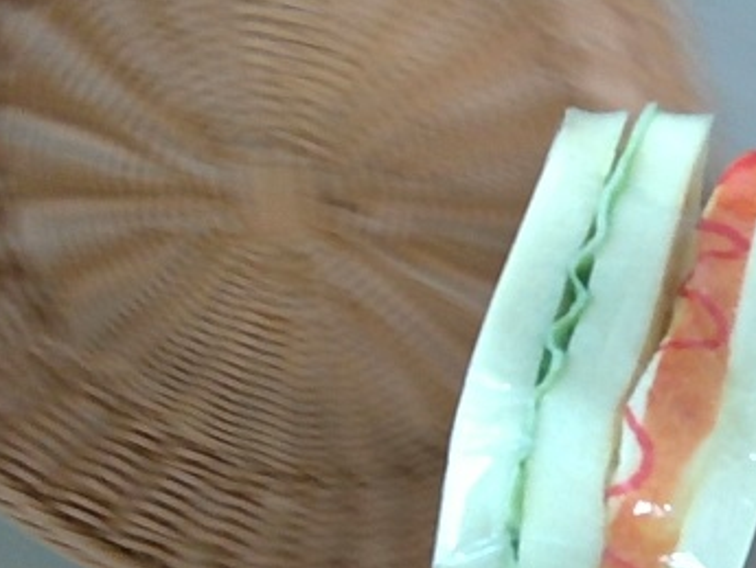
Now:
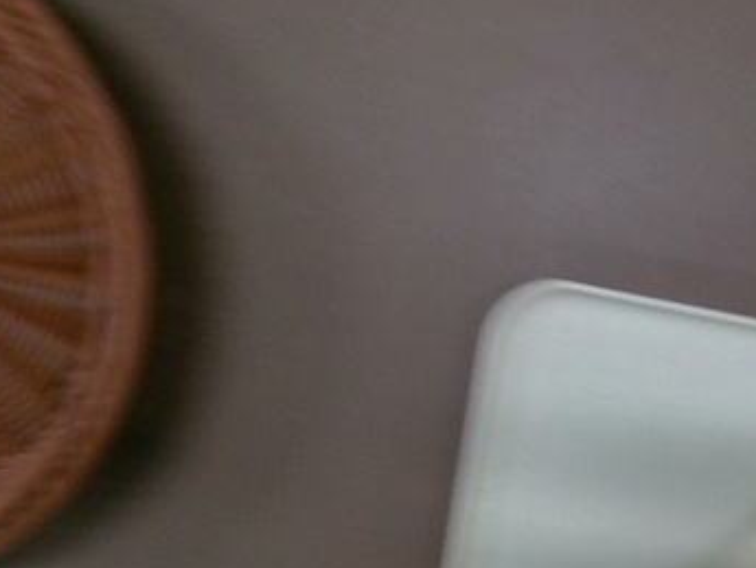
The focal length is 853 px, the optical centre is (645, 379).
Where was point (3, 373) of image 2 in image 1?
[405, 385]
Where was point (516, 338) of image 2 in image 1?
out of view
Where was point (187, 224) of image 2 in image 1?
hidden
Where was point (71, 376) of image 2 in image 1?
hidden
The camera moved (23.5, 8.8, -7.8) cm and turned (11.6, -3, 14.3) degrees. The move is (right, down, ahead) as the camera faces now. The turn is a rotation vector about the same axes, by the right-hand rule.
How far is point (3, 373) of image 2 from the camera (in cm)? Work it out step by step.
Same point in image 1: (405, 385)
Lens distortion: small
With the camera's turn undone = (405, 385) rotated by (-11.6, 3, -14.3) degrees = (477, 613)
Disparity in x = 477 - 3 = 474 px
Pixels from centre = 477 - 645 = -168 px
Depth = (focal length × move right - pixels from centre × move ahead) / disparity = (853 × 23.5 - (-168) × (-7.8)) / 474 = (20045.5 - 1310.4) / 474 = 18735.1 / 474 = 39.5 cm
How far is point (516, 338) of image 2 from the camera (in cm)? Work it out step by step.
Same point in image 1: out of view, so can't triangulate
Depth ≈ 38.4 cm
